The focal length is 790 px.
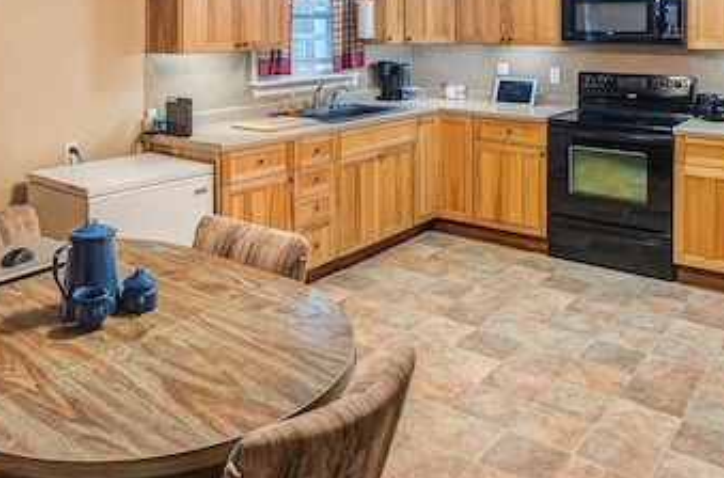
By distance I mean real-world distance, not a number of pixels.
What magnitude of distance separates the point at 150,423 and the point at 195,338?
41 centimetres

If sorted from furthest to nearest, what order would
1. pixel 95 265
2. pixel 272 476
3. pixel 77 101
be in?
pixel 77 101 → pixel 95 265 → pixel 272 476

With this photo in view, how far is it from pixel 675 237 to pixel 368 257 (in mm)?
1911

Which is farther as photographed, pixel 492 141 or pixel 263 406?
pixel 492 141

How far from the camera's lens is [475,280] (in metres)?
4.95

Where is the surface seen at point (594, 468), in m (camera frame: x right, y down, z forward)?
(0.82, 0.81, 2.94)

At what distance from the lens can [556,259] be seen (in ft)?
17.7

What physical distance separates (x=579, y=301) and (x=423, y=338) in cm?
108

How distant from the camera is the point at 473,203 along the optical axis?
18.8 ft

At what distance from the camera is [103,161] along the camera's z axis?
4.14 meters

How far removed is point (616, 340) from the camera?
4.08 m

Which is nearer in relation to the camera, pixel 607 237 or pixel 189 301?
pixel 189 301

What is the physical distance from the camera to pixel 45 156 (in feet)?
12.8

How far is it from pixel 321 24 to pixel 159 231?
7.89ft

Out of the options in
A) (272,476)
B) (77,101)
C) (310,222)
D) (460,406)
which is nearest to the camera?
(272,476)

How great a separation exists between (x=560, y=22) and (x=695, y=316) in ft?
7.19

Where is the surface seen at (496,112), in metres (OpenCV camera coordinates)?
(0.93, -0.89, 5.53)

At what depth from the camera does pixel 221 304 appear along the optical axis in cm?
218

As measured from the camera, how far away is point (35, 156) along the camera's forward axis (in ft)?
12.6

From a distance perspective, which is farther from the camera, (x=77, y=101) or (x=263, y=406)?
(x=77, y=101)

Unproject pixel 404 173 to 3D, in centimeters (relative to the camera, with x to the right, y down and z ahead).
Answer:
(29, -46, 549)

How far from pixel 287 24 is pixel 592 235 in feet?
7.78

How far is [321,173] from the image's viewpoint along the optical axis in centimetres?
475
